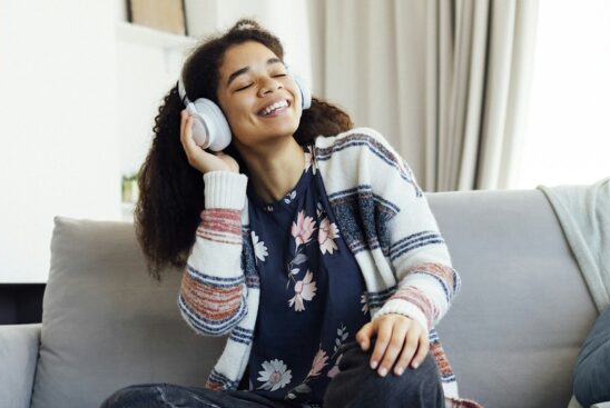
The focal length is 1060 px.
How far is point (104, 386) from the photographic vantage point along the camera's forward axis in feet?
6.60

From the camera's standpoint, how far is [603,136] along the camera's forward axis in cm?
360

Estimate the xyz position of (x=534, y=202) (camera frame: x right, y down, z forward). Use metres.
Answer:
(0.46, 0.00, 2.11)

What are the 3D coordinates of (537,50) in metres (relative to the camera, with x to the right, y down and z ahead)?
(0.82, -0.54, 3.73)

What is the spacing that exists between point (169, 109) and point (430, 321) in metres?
0.74

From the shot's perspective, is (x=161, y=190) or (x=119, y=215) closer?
(x=161, y=190)

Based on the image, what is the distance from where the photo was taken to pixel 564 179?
3.68 meters

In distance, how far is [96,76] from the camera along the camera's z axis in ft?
11.4

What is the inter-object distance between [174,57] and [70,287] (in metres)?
2.26

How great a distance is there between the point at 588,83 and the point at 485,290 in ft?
6.08

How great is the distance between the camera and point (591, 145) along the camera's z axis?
3.63 meters

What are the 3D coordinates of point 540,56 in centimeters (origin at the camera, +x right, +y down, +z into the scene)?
(84, -53, 377)

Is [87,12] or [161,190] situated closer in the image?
[161,190]

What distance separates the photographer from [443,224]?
208 cm

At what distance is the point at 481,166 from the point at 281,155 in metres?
1.89

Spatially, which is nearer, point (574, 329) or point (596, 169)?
point (574, 329)

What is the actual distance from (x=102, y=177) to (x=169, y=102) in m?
1.44

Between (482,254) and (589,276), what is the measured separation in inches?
8.1

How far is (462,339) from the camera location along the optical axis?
6.55 feet

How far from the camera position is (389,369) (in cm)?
148

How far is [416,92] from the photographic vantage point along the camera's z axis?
392 centimetres
